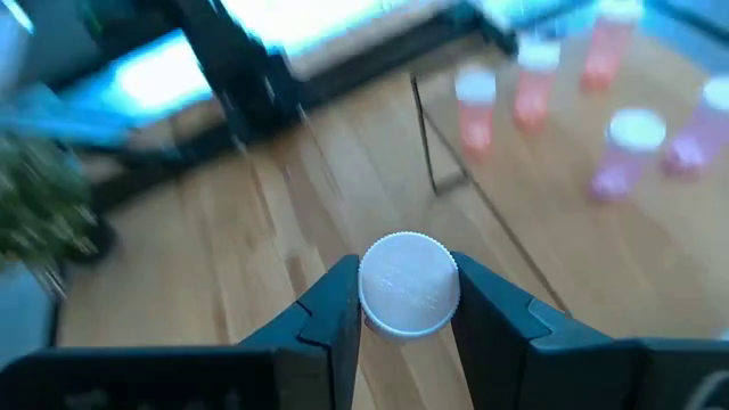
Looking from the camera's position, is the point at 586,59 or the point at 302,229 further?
the point at 302,229

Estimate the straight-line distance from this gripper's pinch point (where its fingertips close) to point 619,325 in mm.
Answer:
173

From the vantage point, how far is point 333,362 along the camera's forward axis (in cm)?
6.2

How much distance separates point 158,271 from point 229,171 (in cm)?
16.9

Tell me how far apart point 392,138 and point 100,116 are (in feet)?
1.893

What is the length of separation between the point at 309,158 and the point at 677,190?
0.415 meters

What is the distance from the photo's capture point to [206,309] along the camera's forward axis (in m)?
0.445

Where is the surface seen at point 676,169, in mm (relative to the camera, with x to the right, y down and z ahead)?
(206, -24, 247)

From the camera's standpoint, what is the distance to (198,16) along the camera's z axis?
0.464 metres

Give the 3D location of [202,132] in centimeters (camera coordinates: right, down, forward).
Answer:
(-27.4, -11.7, 59.4)

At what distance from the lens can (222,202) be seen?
0.527 meters

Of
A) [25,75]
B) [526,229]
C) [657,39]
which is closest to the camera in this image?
[526,229]

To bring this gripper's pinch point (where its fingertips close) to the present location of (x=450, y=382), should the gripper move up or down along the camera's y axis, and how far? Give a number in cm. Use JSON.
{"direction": "down", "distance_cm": 14.8}

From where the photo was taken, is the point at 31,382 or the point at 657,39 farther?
the point at 657,39

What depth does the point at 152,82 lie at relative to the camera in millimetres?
723

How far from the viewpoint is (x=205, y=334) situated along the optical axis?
1.407 ft

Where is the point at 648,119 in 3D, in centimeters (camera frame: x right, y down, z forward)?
(15.4, -4.8, 20.3)

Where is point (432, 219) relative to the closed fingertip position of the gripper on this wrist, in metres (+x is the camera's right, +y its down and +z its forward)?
(0.061, -0.002, 0.328)

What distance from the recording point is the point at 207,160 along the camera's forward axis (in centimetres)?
57.8

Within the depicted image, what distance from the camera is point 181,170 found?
579 millimetres

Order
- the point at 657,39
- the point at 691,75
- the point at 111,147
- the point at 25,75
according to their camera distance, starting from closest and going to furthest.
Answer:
the point at 691,75
the point at 657,39
the point at 111,147
the point at 25,75

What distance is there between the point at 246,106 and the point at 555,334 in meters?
0.558

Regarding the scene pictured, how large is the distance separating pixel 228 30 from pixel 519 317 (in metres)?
0.531

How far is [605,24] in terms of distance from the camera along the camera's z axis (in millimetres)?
258

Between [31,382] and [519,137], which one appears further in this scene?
[519,137]

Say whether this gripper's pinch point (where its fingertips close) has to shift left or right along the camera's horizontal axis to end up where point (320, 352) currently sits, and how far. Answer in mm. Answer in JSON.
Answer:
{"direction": "left", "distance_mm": 18}

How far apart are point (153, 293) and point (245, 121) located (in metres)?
0.272
